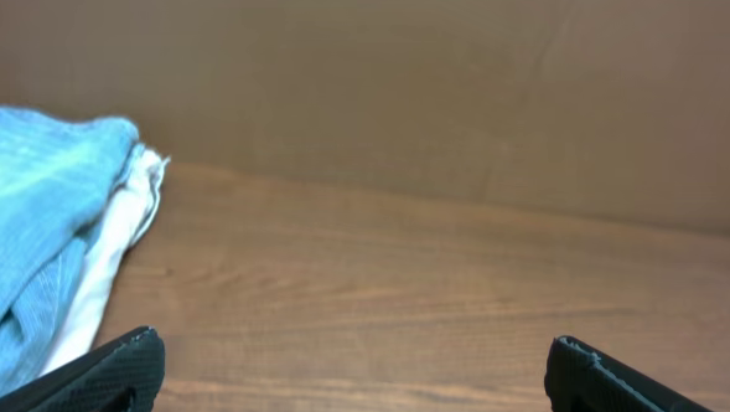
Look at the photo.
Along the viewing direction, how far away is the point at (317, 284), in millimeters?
~410 mm
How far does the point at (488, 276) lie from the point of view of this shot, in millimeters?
~495 mm
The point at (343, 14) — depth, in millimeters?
~510 mm
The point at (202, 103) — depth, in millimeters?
~546 mm
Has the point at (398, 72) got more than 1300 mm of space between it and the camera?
No
